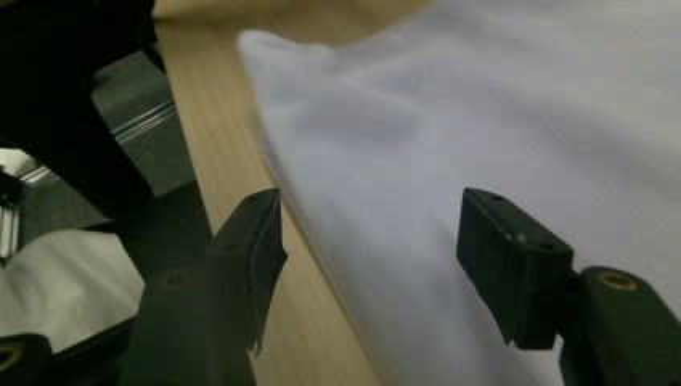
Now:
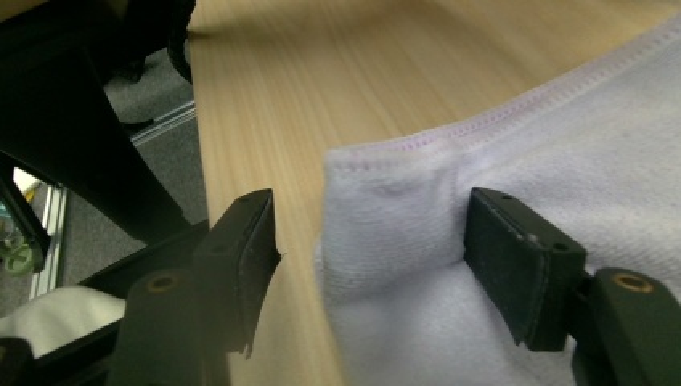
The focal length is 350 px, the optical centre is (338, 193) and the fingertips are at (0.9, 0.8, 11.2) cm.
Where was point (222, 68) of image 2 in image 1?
[187, 46]
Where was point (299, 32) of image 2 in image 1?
[246, 15]
